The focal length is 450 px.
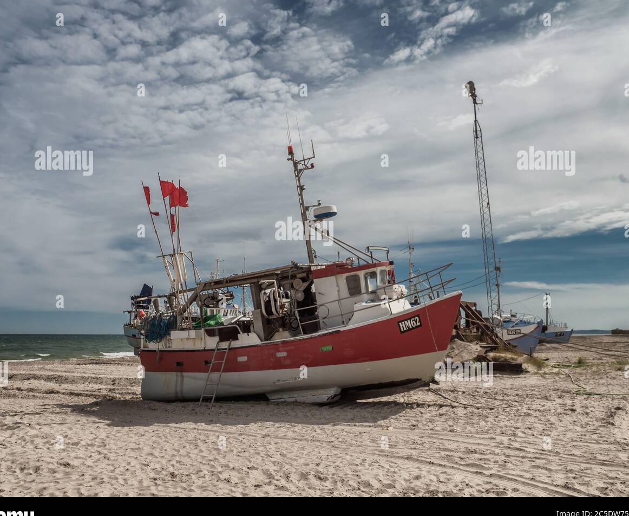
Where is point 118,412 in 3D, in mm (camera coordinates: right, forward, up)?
(-5542, 12462, -4355)

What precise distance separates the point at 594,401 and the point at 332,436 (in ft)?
24.2

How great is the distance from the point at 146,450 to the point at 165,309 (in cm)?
811

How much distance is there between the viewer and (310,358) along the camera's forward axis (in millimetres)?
11890

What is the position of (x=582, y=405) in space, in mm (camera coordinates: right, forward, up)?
(6548, 11079, -3620)

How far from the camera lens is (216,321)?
14.7 m

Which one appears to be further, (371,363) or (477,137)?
(477,137)

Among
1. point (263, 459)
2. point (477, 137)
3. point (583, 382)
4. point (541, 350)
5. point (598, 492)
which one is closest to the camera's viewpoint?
point (598, 492)

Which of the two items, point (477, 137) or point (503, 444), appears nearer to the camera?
point (503, 444)

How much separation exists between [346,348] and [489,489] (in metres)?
6.08

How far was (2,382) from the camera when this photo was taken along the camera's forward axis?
20628mm

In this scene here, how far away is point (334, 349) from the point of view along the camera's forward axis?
11.6 metres

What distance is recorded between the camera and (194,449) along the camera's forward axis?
778 centimetres

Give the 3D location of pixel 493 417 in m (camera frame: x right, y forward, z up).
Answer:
(3.99, 10.05, -3.56)

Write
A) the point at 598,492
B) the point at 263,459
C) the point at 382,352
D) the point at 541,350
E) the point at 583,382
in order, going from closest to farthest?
the point at 598,492 → the point at 263,459 → the point at 382,352 → the point at 583,382 → the point at 541,350

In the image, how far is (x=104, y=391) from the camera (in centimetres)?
1802

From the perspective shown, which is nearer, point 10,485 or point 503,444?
point 10,485

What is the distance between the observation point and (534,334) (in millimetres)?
36156

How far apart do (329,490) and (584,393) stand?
10.3m

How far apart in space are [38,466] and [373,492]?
4.95m

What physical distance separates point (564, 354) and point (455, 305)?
26025 millimetres

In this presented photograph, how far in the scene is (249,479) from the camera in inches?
237

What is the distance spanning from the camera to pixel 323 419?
10501 mm
